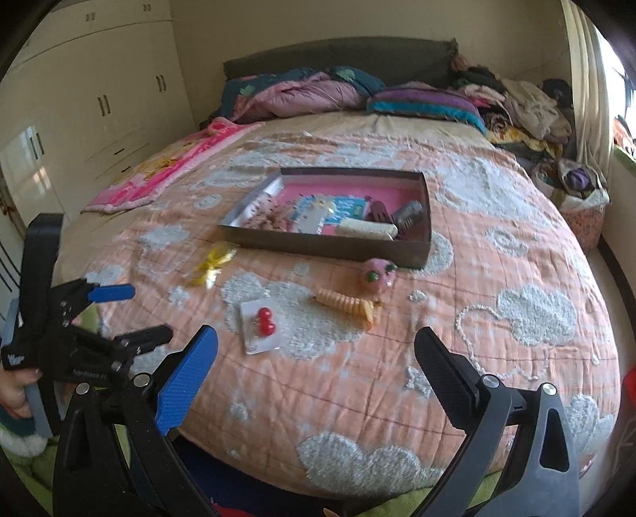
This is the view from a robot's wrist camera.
The photo places the spot at (431, 406) at a depth of 0.172 meters.
The photo places the spot at (230, 403) at a depth of 0.205 meters.
The photo places the spot at (156, 181) at a depth of 0.708 meters.
The photo places the spot at (327, 346) at a depth of 0.235 meters.
The photo places the spot at (464, 137) at a depth of 0.730 meters.
